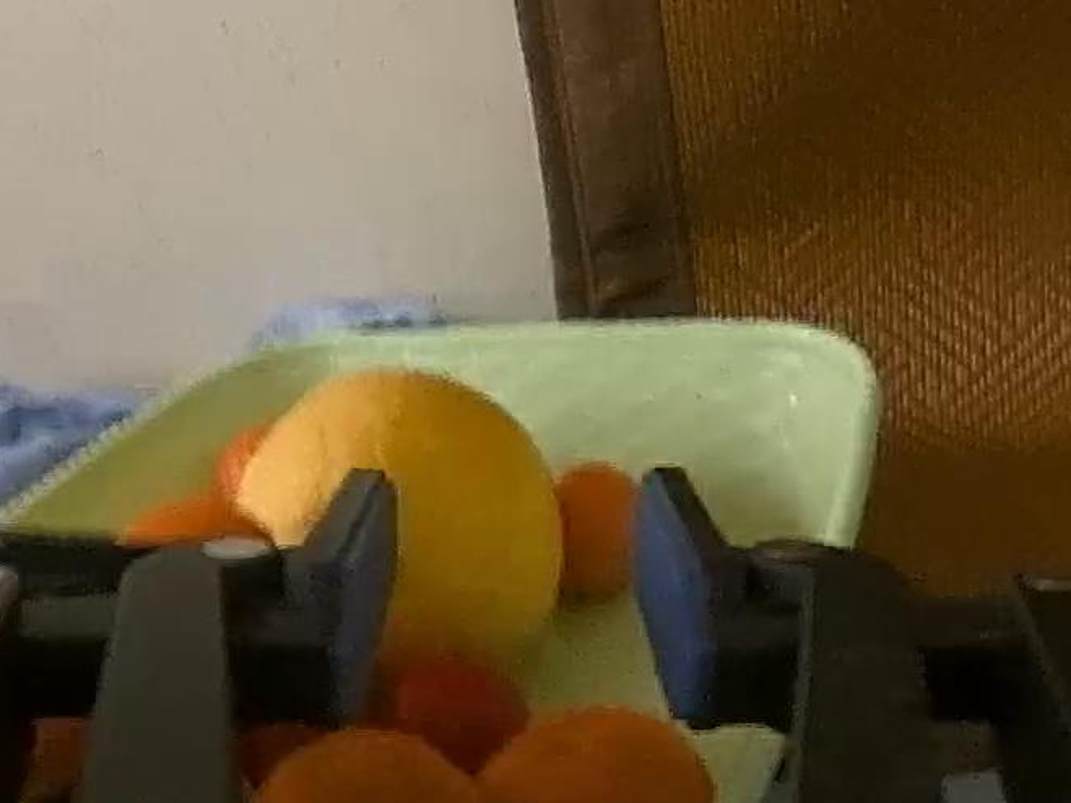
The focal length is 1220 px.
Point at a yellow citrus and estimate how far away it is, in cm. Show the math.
Location: (442, 503)
Endpoints: (300, 396), (545, 629)
Span in the image = √((545 − 300)² + (629 − 396)²) = 338 px
True span ≈ 6.4 cm
Depth = focal length × true span ÷ span in the image = 1220 × 6.4 ÷ 338 = 23.1 cm
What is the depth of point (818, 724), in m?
0.071
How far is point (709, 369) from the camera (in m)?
0.255
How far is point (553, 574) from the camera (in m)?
0.224
